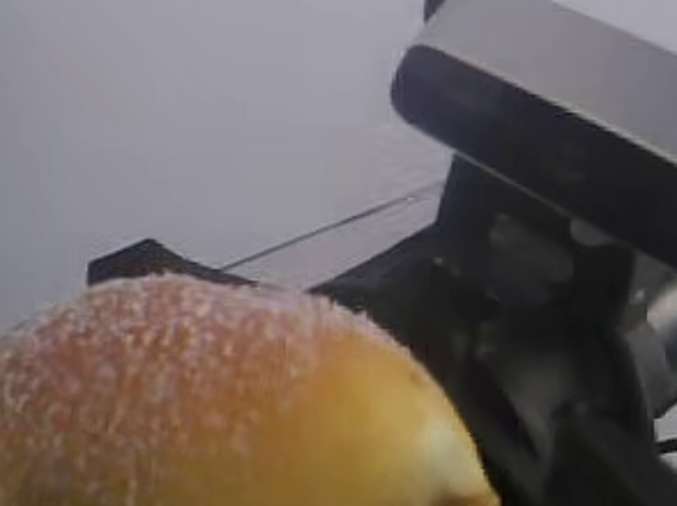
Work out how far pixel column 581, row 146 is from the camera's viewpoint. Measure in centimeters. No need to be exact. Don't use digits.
Twenty-one centimetres.
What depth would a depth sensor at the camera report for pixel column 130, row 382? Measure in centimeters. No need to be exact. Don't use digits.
Thirteen centimetres.
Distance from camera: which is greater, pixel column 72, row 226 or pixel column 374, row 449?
Pixel column 72, row 226.
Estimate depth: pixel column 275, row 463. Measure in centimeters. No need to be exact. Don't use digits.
Twelve centimetres.
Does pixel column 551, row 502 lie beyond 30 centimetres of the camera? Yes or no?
No.
